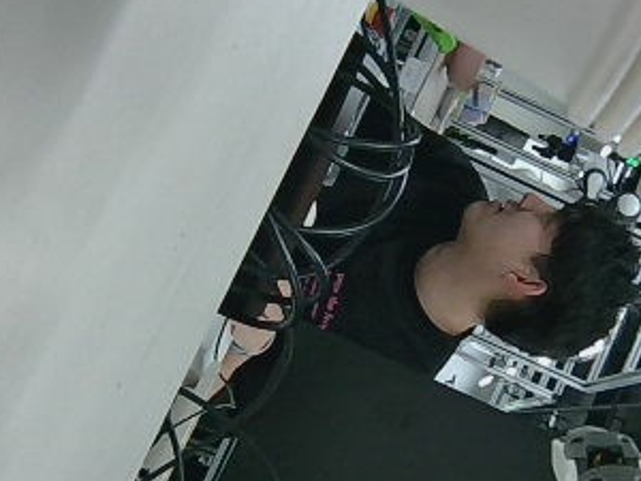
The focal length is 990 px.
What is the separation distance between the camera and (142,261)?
13.89 inches

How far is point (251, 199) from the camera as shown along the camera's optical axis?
0.489 m

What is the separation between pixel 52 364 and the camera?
0.306 m

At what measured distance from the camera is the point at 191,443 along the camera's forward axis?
698mm

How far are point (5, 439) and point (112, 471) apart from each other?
167mm

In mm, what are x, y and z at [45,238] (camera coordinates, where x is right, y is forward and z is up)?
(-69, 260, 0)

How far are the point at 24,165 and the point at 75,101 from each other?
0.071 ft

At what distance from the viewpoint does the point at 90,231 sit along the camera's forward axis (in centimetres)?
28.9

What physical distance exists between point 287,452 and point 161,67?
18.03 inches

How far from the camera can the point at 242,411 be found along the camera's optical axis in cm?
70.4

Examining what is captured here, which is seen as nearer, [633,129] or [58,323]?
[633,129]

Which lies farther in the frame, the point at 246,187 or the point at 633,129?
the point at 246,187

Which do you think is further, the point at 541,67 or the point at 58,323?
the point at 58,323

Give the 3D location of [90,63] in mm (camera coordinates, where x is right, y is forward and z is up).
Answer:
(-52, 240, 40)

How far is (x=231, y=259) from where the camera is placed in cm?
50.6

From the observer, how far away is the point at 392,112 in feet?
2.236

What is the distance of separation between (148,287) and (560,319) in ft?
3.308

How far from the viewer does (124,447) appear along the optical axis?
1.504 ft

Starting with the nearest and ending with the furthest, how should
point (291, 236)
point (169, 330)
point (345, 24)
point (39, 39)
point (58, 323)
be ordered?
point (39, 39) → point (58, 323) → point (169, 330) → point (345, 24) → point (291, 236)

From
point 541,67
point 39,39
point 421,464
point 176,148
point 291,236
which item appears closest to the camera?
point 541,67

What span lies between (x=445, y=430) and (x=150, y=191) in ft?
1.371

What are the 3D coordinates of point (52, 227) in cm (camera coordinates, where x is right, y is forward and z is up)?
(-6.7, 25.9, 0.3)

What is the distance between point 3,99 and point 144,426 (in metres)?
0.298
